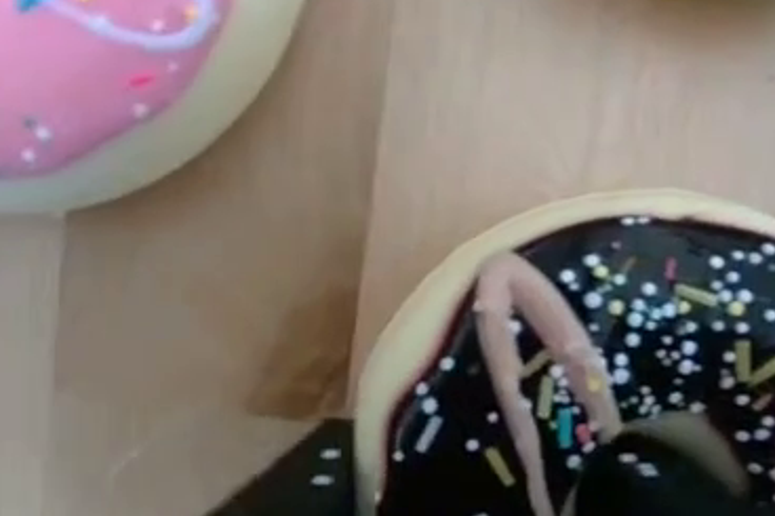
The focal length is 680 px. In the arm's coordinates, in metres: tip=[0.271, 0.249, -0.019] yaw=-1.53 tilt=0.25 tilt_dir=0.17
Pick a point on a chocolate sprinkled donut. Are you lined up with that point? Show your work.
Chocolate sprinkled donut: at (668, 420)
Spot straight below the gripper: (461, 432)
Gap right in the picture ≈ 0.021 m
Gap up in the picture ≈ 0.011 m
Picture right, in the arm's axes = (cos(yaw), sin(yaw)) = (cos(-1.53), sin(-1.53)) = (0.041, -0.999)
Picture up, in the arm's axes = (-sin(yaw), cos(yaw)) = (0.999, 0.041)
Move = gap right × picture right + gap up × picture up = 0.021 × (0.041, -0.999) + 0.011 × (0.999, 0.041) = (0.012, -0.021) m
Target = tip + move = (0.271, 0.249) + (0.012, -0.021) = (0.283, 0.228) m
Length of the move = √(0.012² + (-0.021)²) = 0.024 m
Lined up (within 0.02 m)? 0.024 ≥ 0.02, so no
